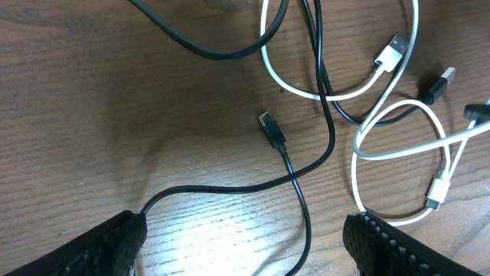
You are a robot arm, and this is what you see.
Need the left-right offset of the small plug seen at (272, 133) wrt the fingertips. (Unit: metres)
Roughly 0.017 m right.

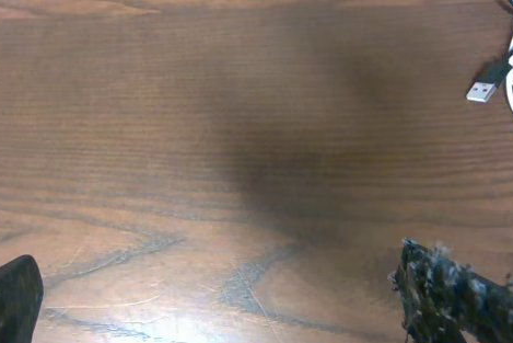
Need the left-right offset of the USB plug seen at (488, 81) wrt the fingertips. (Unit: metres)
Roughly 0.194 m right.

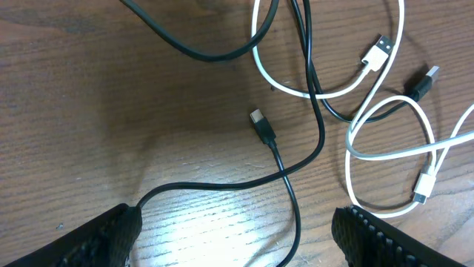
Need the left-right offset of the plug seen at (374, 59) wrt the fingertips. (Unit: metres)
Roughly 0.102 m right.

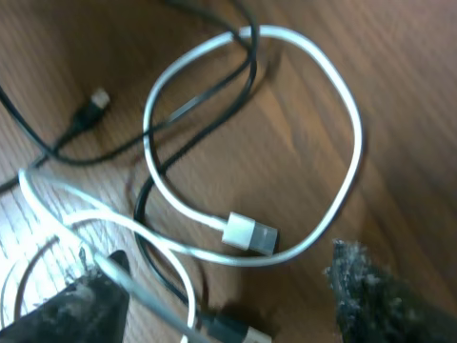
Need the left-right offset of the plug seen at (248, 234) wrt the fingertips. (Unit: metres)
Roughly 0.013 m right.

